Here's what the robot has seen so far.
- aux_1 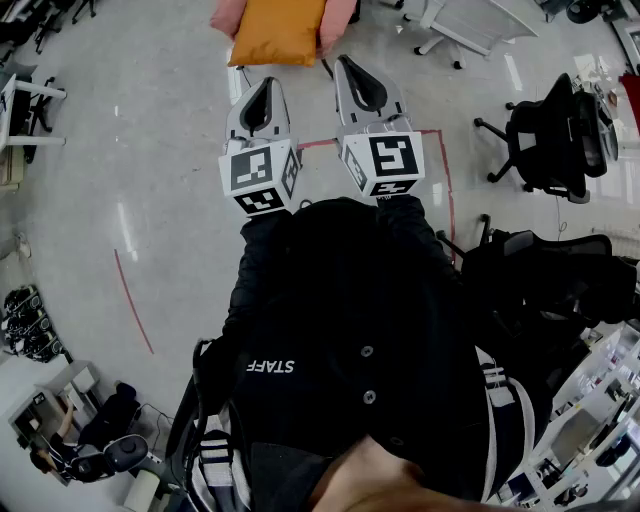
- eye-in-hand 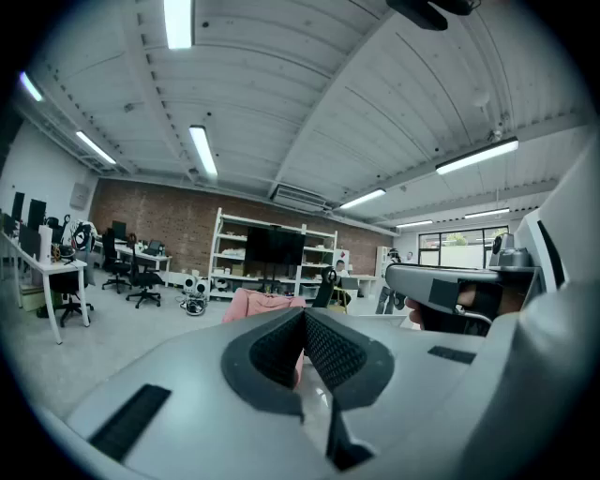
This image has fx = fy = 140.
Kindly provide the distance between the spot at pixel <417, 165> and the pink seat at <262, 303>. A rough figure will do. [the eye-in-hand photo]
3.0 m

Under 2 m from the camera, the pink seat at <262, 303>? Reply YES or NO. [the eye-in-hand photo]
YES

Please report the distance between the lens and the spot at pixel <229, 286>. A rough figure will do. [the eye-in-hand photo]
3.1 m

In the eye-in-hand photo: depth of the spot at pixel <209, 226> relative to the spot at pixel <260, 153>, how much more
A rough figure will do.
1.0 m

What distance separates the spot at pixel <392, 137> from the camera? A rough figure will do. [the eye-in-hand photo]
1.5 m

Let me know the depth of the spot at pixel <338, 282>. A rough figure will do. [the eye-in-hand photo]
2.6 m

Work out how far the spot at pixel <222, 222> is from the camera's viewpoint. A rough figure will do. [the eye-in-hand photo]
3.2 m

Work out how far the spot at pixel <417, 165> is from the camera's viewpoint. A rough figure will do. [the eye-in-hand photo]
1.8 m

